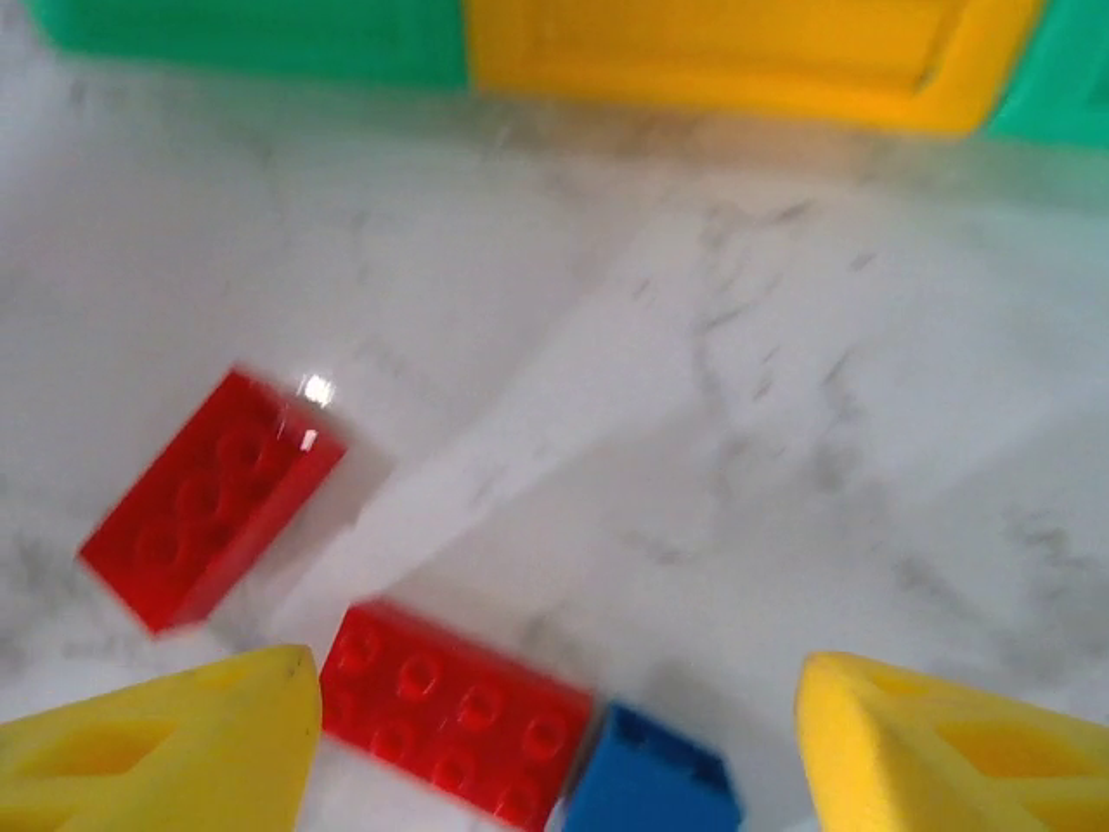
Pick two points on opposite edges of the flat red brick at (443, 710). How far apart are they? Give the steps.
Physical size ~ 6.3 cm
Opposite edges: (326, 656), (570, 769)
Apparent size = sqrt((570 - 326)**2 + (769 - 656)**2) = 269 px
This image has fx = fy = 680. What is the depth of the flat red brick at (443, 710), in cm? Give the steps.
Depth = focal length * physical size / apparent size = 680 * 6.3 / 269 = 15.9 cm
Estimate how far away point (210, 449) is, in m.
0.174
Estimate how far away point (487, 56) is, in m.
0.163
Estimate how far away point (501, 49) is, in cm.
16.1
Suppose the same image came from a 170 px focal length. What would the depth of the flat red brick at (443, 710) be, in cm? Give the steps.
Depth = focal length * physical size / apparent size = 170 * 6.3 / 269 = 4.0 cm
